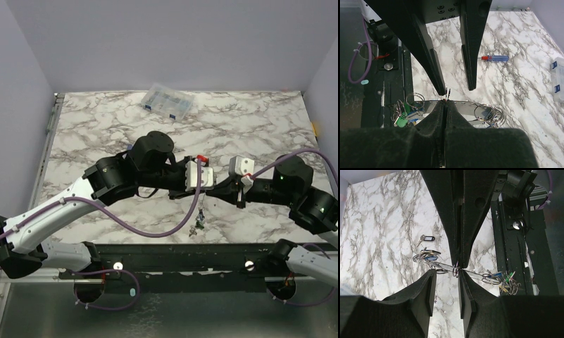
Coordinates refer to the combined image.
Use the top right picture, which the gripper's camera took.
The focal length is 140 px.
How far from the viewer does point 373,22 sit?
38.6cm

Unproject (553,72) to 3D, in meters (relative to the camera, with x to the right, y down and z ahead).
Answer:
(0.424, -0.052, 0.573)

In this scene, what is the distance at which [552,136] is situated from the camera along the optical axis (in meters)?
0.458

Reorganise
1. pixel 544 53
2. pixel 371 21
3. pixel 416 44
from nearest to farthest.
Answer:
pixel 416 44 < pixel 371 21 < pixel 544 53

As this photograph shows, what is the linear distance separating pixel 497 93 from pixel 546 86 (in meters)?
0.223

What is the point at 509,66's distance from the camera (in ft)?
1.884

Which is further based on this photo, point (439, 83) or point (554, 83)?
point (554, 83)

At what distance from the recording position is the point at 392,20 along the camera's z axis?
0.279 feet

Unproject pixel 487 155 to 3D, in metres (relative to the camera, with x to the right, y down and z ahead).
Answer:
(0.007, 0.015, 0.029)

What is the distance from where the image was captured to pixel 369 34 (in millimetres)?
427

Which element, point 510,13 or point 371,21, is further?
point 510,13

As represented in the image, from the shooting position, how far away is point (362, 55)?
1.636 feet

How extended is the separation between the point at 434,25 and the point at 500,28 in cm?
32.7

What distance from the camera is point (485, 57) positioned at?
21.83 inches

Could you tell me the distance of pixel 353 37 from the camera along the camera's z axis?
52.9 cm

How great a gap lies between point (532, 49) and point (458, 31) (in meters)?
0.356

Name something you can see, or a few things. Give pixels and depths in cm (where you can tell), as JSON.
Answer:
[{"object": "keyring", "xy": [480, 106]}, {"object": "red-and-blue screwdriver", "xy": [495, 58], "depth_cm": 56.4}]

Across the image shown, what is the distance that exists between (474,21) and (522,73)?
54.8 centimetres
